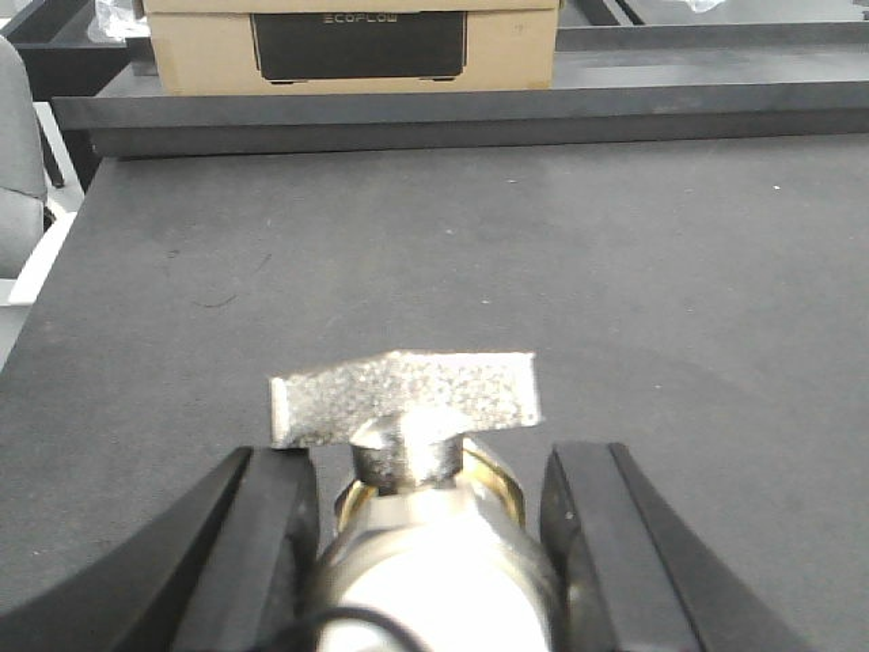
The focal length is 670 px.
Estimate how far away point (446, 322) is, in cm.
62.6
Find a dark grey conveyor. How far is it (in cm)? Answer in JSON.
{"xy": [638, 299], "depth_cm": 65.7}
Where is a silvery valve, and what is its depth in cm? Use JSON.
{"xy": [432, 564], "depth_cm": 8.7}
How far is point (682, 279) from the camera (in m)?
0.680
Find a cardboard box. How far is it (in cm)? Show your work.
Pixel: (353, 48)
Endpoints: (154, 47), (553, 47)
Size in pixels = 553 − 154 = 399 px
Actual size ≈ 46.3 cm
Depth = focal length × actual size / size in pixels = 670 × 46.3 / 399 = 77.7 cm
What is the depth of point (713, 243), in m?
0.727
